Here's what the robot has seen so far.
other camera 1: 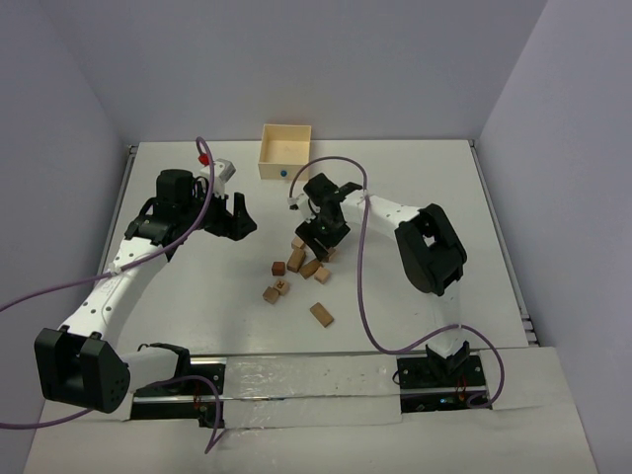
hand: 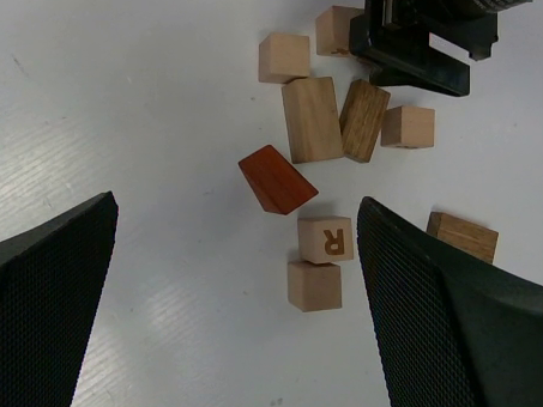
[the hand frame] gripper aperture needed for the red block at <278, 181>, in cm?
3
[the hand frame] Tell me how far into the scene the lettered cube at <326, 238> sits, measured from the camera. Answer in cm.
33
